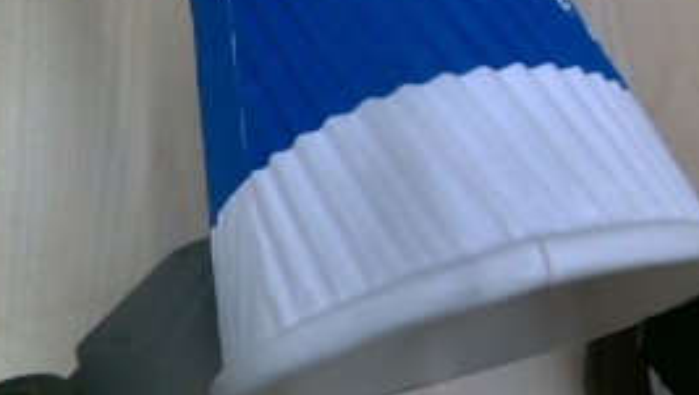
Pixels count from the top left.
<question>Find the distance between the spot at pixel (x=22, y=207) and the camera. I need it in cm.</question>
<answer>17.8</answer>
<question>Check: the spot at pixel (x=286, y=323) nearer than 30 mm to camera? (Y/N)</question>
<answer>N</answer>
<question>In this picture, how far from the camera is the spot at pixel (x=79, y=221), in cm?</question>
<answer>17.8</answer>
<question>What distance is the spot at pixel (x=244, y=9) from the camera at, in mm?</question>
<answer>66</answer>
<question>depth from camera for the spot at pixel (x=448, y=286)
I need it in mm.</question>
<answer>47</answer>
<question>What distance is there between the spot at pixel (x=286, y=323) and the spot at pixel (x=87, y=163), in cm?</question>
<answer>14.9</answer>
